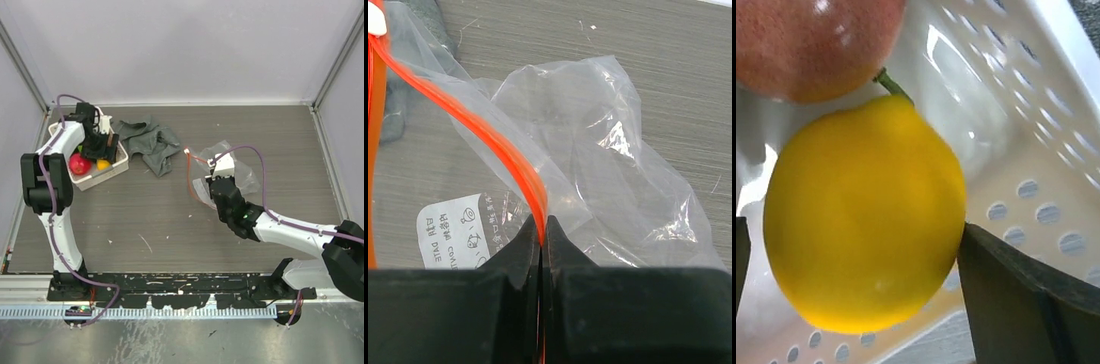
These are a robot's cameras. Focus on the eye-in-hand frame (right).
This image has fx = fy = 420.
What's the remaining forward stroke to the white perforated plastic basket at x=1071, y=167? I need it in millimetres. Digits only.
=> 8
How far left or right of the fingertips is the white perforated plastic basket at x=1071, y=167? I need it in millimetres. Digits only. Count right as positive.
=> 72
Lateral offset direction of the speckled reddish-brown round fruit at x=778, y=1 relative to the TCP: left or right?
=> left
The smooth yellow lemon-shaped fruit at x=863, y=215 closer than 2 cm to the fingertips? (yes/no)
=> no
